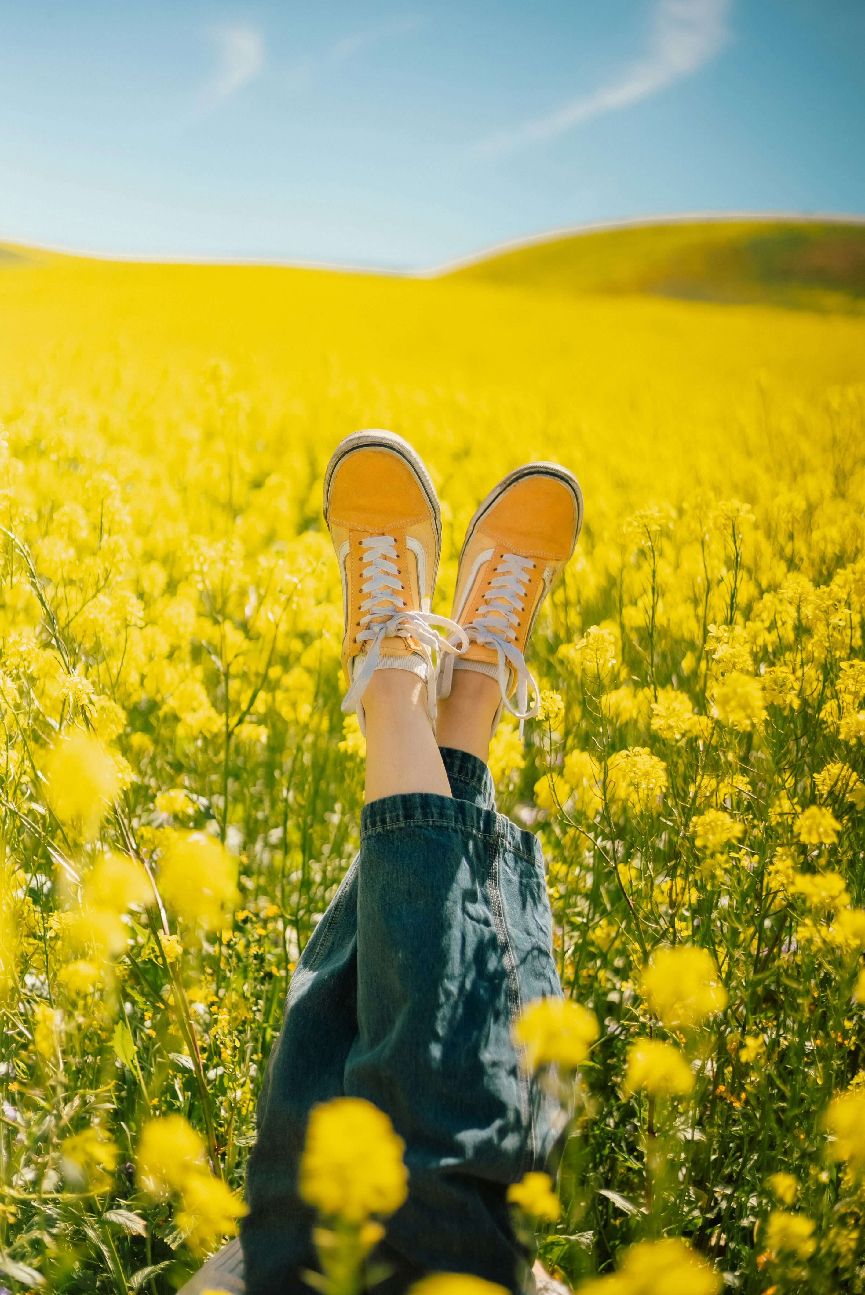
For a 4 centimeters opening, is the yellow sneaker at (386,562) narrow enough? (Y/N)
N
